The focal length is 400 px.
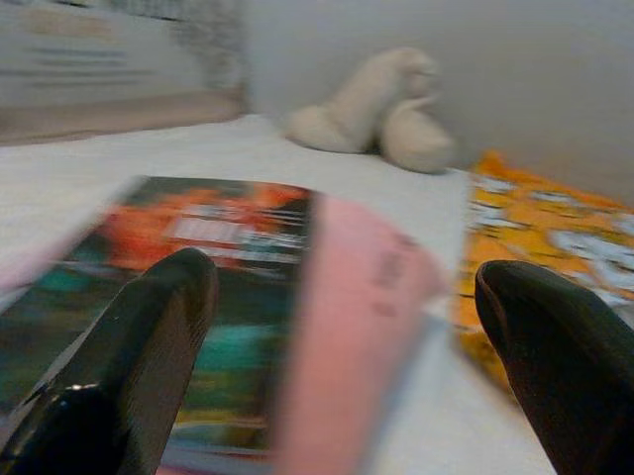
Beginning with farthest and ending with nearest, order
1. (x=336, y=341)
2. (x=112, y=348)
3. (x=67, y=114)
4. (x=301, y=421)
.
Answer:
(x=67, y=114) → (x=336, y=341) → (x=301, y=421) → (x=112, y=348)

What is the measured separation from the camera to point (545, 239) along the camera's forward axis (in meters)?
0.705

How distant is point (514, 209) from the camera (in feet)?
2.751

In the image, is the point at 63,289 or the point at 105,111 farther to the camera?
the point at 105,111

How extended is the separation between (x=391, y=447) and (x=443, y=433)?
0.049 meters

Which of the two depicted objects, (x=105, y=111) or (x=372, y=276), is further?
(x=105, y=111)

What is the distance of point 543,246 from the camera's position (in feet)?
2.208

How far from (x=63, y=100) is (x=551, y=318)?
1.009m

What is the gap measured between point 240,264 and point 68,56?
85.6 cm

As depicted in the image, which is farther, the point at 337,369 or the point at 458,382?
the point at 458,382

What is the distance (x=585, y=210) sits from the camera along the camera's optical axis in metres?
0.906

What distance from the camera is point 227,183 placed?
307 millimetres

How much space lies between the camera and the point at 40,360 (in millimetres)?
176

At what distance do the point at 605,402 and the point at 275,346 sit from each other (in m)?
0.145

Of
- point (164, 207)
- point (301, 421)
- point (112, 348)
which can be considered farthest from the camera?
point (164, 207)

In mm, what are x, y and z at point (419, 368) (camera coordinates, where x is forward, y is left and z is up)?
(374, -95, -124)

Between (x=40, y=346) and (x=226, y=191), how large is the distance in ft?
0.506

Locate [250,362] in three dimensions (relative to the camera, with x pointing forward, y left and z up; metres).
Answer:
(0.180, 0.030, -0.057)

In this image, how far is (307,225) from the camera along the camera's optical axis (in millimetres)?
274

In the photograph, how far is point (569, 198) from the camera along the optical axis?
96.4 cm

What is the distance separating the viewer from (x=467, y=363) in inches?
15.54

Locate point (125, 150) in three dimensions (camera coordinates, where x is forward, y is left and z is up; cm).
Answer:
(81.6, 38.9, 17.2)

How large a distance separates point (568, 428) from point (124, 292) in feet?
0.272
